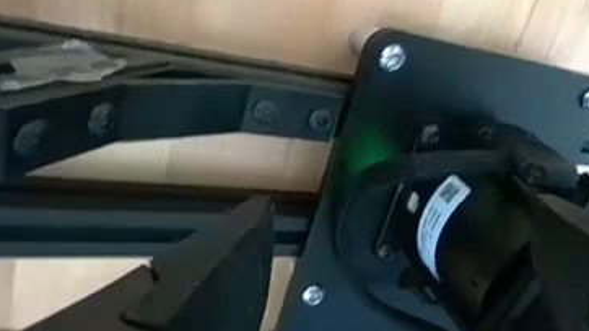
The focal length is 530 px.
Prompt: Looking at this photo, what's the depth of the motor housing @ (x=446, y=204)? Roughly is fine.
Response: The depth is 7in.

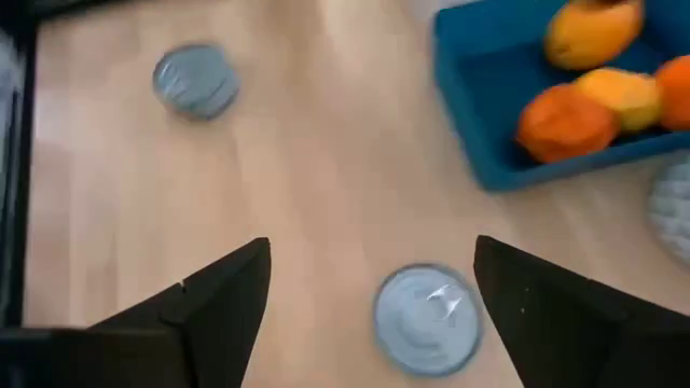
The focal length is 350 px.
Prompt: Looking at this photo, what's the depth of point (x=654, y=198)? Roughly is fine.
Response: The depth is 12in.

